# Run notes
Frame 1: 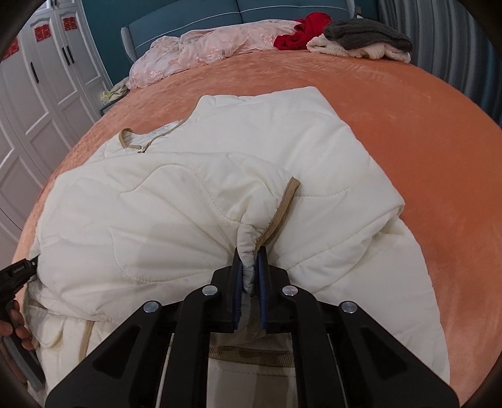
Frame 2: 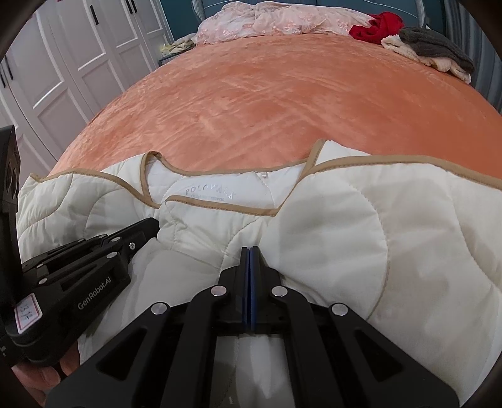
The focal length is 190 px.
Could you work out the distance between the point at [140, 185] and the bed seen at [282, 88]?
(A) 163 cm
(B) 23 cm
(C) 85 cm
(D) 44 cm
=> B
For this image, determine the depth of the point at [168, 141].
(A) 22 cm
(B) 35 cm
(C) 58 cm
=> A
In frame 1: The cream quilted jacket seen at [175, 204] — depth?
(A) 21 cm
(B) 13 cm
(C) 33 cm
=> B
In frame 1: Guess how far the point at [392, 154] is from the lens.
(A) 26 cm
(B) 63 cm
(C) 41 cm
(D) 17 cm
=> D
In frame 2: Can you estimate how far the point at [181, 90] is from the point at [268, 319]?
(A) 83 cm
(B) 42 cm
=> B
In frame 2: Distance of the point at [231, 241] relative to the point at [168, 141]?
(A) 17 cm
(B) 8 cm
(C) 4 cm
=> A
